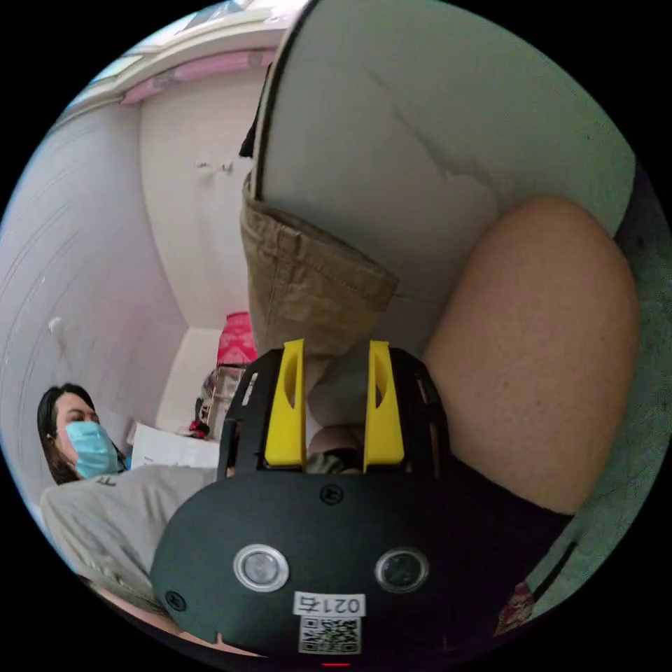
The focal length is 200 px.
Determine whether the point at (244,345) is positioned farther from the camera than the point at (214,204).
yes
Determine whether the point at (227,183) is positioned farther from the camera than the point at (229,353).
no
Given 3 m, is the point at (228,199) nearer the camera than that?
yes
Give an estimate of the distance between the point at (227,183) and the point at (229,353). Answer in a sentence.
The actual distance between the point at (227,183) and the point at (229,353) is close to 2.39 m.
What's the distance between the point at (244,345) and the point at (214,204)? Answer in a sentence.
The distance of the point at (244,345) from the point at (214,204) is about 2.05 m.
